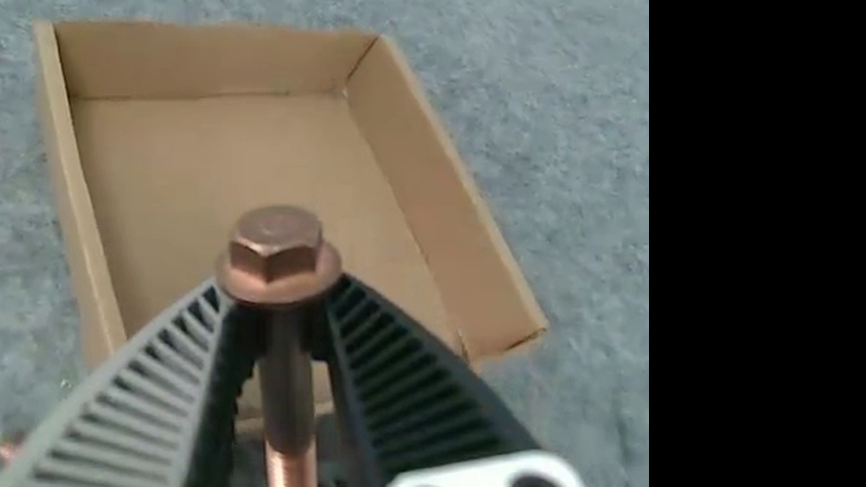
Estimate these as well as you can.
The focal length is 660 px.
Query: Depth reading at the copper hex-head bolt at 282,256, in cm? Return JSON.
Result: {"estimate_cm": 11}
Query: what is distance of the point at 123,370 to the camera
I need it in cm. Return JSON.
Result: {"estimate_cm": 10}
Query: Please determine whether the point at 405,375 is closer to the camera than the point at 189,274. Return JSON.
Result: {"estimate": true}
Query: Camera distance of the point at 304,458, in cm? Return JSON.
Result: {"estimate_cm": 15}
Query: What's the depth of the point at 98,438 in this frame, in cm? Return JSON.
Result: {"estimate_cm": 9}
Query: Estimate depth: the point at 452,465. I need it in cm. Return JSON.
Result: {"estimate_cm": 8}
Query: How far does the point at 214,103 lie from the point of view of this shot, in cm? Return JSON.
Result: {"estimate_cm": 33}
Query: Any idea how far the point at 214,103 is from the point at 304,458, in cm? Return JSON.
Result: {"estimate_cm": 23}
